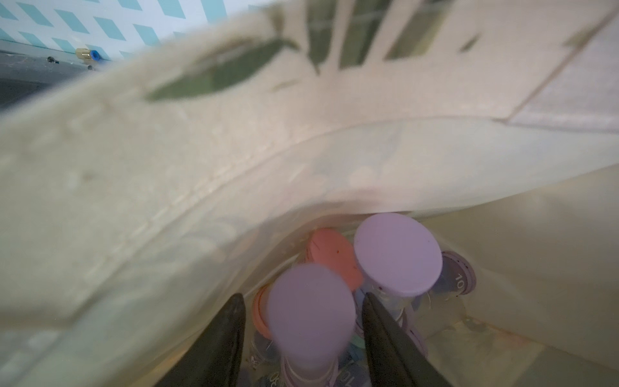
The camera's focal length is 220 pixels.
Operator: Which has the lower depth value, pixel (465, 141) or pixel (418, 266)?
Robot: pixel (465, 141)
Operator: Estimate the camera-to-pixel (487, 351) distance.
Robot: about 19.1 cm
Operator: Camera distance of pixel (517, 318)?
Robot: about 18.0 cm
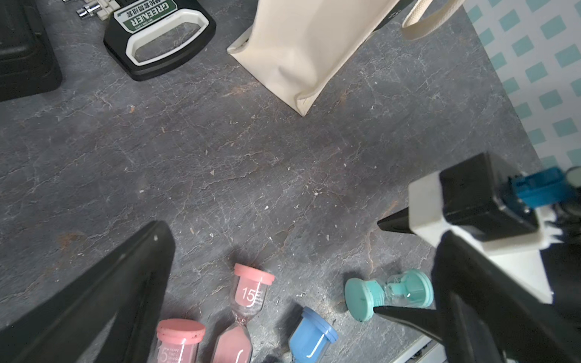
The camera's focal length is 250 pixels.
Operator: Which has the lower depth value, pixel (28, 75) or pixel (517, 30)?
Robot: pixel (28, 75)
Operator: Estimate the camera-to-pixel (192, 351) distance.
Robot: about 22.4 cm
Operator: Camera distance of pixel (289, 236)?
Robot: about 33.3 cm
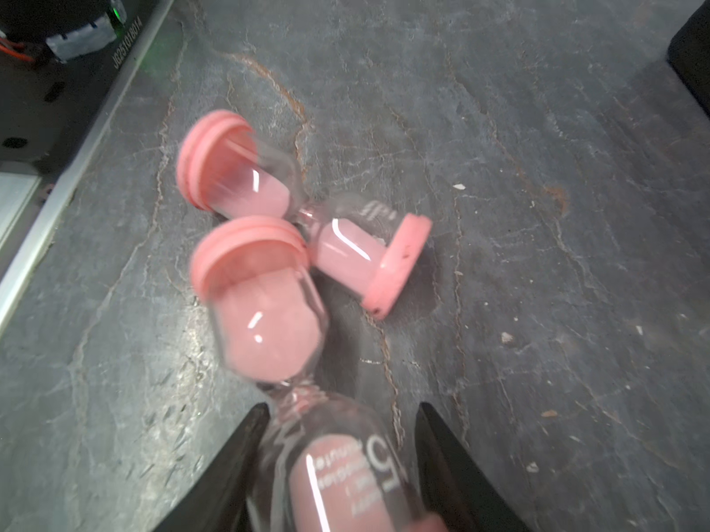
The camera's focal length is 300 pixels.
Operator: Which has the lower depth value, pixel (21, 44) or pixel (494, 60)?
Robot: pixel (21, 44)
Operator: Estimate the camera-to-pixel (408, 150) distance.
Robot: about 17.9 cm
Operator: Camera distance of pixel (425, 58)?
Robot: about 21.8 cm
